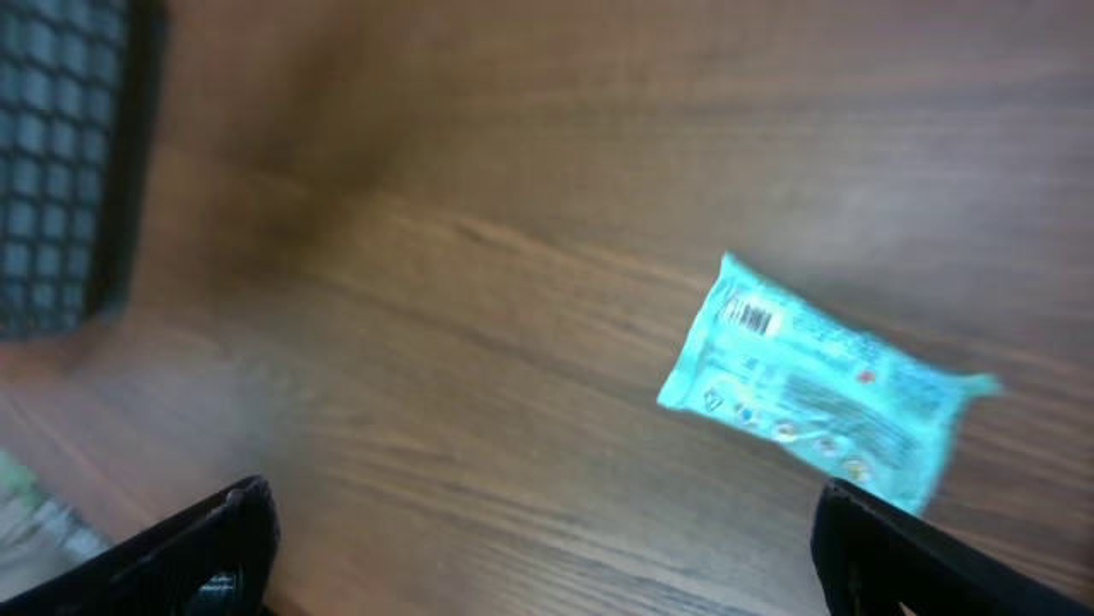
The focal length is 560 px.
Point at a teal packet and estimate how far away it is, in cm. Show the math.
Pixel: (799, 379)
Edges: (799, 457), (856, 332)
Apparent span = √((856 - 799)² + (457 - 332)²) = 137 px
Actual span ≈ 6.6 cm
Distance = focal length · actual span / apparent span = 560 · 6.6 / 137 = 27.0 cm
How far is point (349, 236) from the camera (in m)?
0.429
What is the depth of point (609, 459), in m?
0.334
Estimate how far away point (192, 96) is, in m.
0.519
